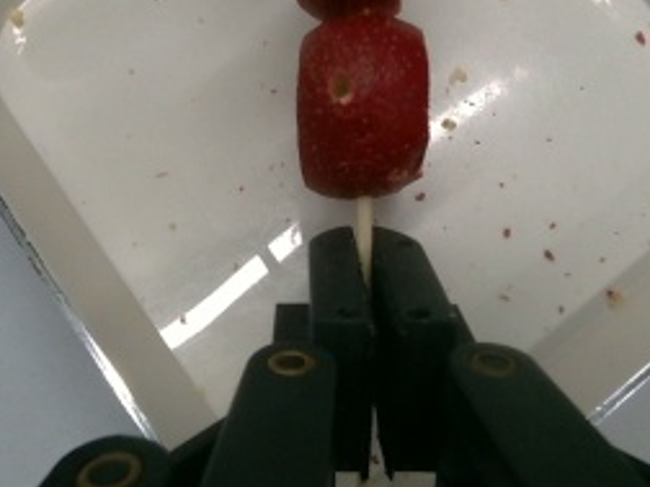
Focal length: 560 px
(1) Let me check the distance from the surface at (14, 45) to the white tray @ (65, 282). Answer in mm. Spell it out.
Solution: Sixty-three millimetres
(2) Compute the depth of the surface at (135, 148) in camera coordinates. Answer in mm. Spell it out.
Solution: One hundred nineteen millimetres
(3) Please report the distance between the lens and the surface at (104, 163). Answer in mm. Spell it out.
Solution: One hundred eighteen millimetres
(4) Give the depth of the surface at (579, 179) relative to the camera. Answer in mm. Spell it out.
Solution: One hundred twenty-two millimetres
